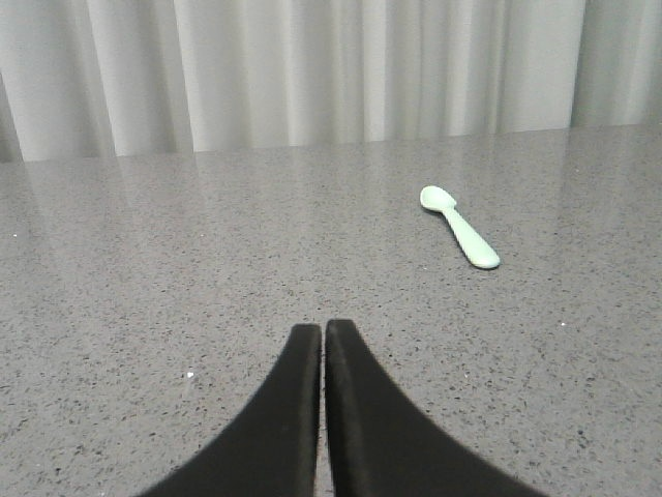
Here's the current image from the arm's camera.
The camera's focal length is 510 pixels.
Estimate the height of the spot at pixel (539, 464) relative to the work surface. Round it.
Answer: It's 0 cm up.
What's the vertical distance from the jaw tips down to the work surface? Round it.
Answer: I'd estimate 12 cm.
